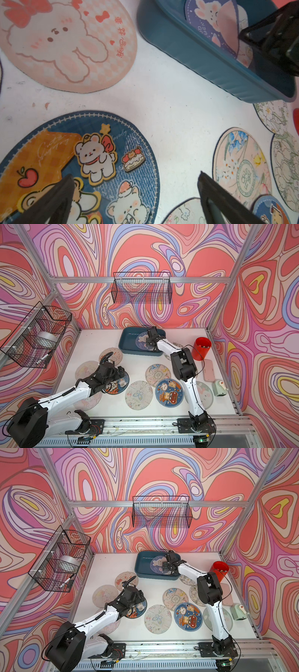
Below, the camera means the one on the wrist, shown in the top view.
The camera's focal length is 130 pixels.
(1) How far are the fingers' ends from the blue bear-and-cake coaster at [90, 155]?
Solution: 7.6 centimeters
